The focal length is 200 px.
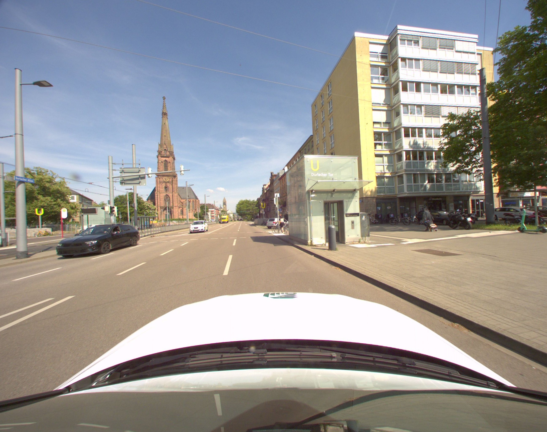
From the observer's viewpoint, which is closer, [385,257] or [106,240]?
[385,257]

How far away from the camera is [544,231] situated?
30.1ft

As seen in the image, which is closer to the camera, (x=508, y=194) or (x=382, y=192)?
(x=382, y=192)

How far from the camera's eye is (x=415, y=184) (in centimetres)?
2391

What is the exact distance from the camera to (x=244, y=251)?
913 cm

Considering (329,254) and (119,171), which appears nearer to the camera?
(329,254)

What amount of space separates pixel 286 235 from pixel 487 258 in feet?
37.6

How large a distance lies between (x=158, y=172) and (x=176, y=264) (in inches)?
523

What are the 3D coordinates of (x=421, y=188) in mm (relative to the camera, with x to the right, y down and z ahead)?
(16913, -3019, 24039)

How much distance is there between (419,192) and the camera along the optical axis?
945 inches

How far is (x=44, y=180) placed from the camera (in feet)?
213

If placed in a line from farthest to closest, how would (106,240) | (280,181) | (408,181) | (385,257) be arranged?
1. (280,181)
2. (408,181)
3. (106,240)
4. (385,257)

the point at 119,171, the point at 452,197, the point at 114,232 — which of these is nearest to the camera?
the point at 114,232

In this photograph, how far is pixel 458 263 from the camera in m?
5.46

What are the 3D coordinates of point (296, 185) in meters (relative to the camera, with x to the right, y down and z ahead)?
(1.03, -1.52, 10.96)

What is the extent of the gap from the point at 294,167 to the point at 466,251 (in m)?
7.92

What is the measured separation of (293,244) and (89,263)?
848cm

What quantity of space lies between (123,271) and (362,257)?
7.50 metres

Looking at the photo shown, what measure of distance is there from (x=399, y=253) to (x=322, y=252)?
264 cm

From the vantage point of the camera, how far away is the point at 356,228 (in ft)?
33.4

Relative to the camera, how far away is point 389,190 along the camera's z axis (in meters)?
25.1

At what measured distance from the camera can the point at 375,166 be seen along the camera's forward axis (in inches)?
969

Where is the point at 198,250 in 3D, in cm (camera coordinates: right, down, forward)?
(-375, 169, 973)
